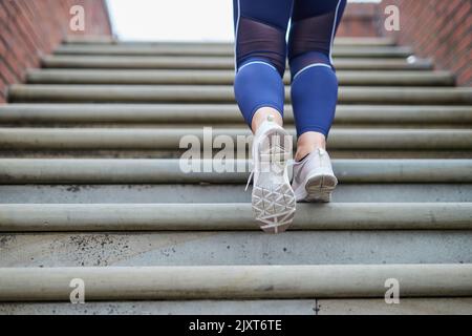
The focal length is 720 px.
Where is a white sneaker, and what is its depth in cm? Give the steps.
Pixel: (272, 177)
Edges: (270, 118), (274, 232)
Apparent span = √((274 − 270)² + (232 − 118)²) = 114 px
Real span ≈ 25.0 cm
Depth = focal length × real span / apparent span = 720 × 25.0 / 114 = 157.9 cm
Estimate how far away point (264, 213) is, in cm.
158.7
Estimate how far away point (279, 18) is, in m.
1.699
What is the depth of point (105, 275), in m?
1.601
